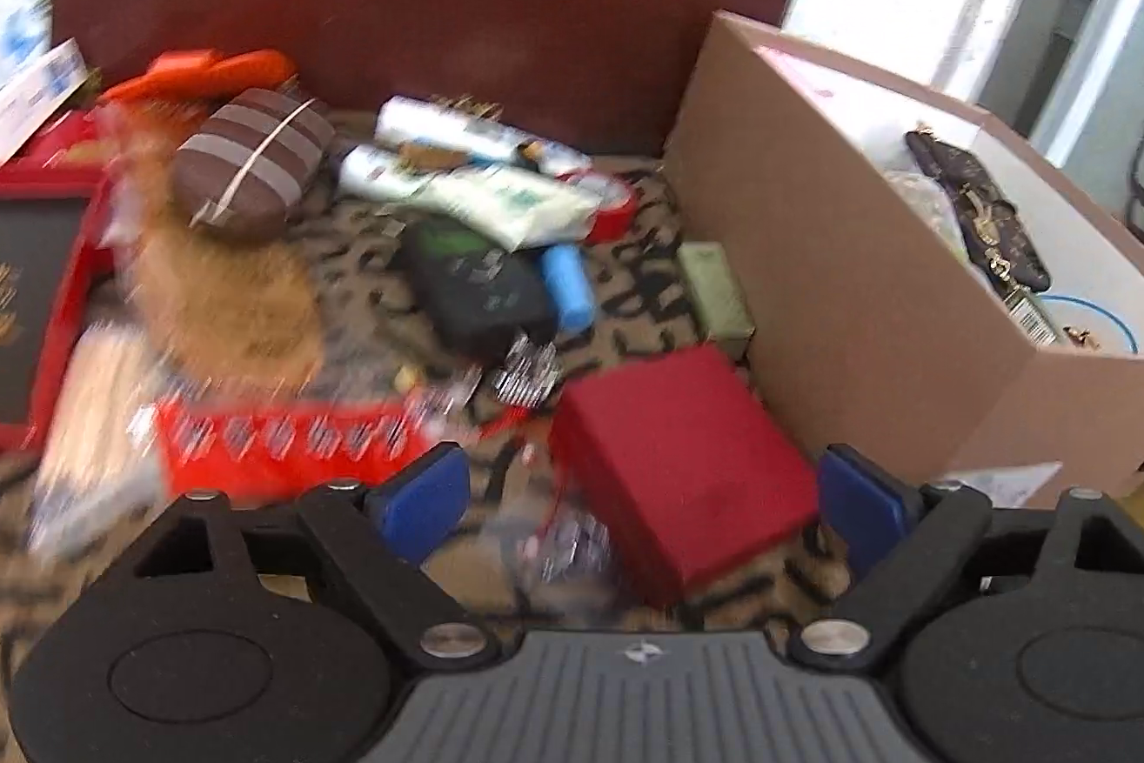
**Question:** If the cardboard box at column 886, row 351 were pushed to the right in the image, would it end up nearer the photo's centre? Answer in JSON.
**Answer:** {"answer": "no"}

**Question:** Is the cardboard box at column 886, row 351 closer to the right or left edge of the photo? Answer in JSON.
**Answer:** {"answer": "right"}

